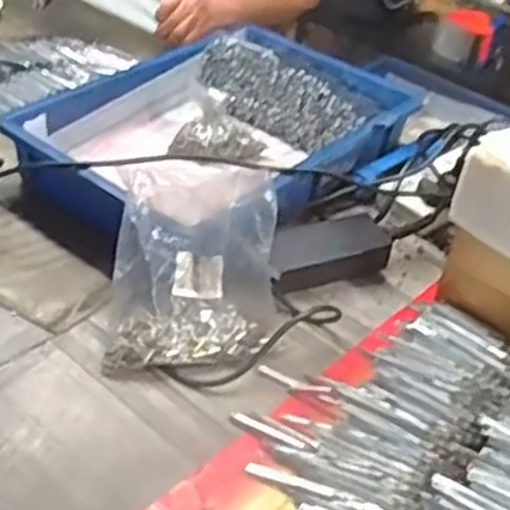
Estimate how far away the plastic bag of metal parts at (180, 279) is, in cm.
71.1
